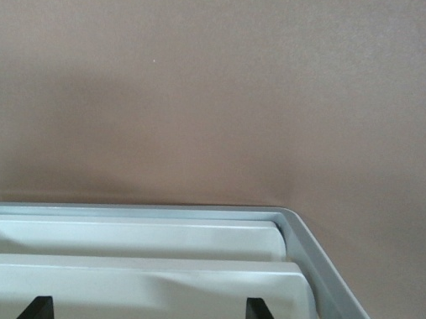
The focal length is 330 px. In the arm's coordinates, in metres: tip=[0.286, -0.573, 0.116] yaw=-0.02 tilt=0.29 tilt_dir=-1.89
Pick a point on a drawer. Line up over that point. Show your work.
Drawer: at (101, 294)
Spot straight below the gripper: (150, 316)
Error right in the picture ≈ -0.037 m
Error up in the picture ≈ -0.015 m (measured parallel to the ground, though from here the point appears above the landing spot)
Picture right, in the arm's axes = (cos(yaw), sin(yaw)) = (cos(-0.02), sin(-0.02)) = (1.000, -0.020)
Picture up, in the arm's axes = (-sin(yaw), cos(yaw)) = (0.020, 1.000)
Move = error right × picture right + error up × picture up = -0.037 × (1.000, -0.020) + (-0.015) × (0.020, 1.000) = (-0.037, -0.014) m
Goal = tip + move = (0.286, -0.573) + (-0.037, -0.014) = (0.249, -0.587) m
Distance to move = √((-0.037)² + (-0.014)²) = 0.040 m
Already lined up (within 0.02 m)? 0.040 ≥ 0.02, so no
